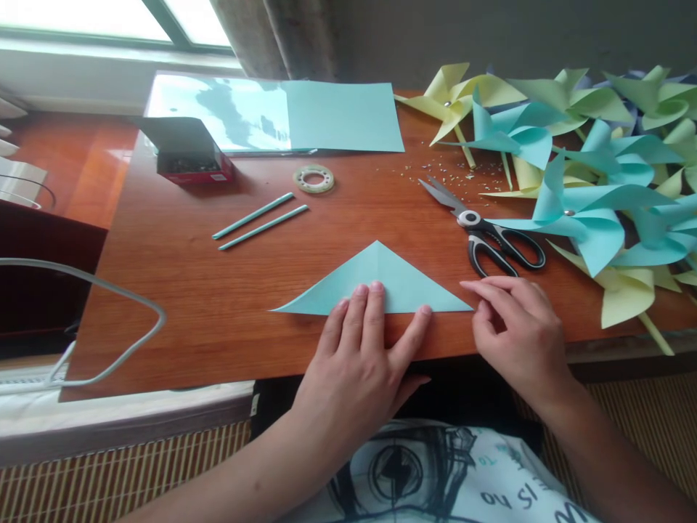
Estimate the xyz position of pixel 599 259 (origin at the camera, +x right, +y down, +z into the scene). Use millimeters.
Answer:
(265, -2, 192)

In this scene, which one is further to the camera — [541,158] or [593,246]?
[541,158]

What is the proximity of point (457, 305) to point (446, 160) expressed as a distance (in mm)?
252

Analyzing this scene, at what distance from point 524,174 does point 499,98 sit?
5.53 inches

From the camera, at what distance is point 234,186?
0.289 m

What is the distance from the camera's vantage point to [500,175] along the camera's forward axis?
27.4 cm

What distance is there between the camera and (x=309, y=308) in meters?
0.230

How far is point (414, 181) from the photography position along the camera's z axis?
27.7 centimetres

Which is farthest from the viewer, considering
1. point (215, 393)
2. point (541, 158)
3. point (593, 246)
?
point (215, 393)

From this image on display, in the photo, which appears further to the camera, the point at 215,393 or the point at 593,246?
the point at 215,393

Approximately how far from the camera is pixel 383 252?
252 millimetres

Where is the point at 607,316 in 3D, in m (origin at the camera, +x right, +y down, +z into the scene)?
(0.286, 0.084, 0.201)

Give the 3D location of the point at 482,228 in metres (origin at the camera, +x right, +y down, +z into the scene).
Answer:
(0.157, -0.051, 0.244)

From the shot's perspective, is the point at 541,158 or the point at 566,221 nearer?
the point at 566,221

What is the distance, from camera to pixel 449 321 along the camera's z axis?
0.750ft

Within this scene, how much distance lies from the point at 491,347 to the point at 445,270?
0.354 feet

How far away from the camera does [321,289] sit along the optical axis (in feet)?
0.770

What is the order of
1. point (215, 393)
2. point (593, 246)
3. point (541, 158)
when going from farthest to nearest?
point (215, 393) > point (541, 158) > point (593, 246)

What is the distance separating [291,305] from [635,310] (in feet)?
1.171

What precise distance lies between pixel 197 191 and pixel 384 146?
0.227 metres

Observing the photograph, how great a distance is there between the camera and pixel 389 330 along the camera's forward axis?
0.227m

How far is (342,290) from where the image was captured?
24.2 centimetres

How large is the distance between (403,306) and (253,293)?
150 mm
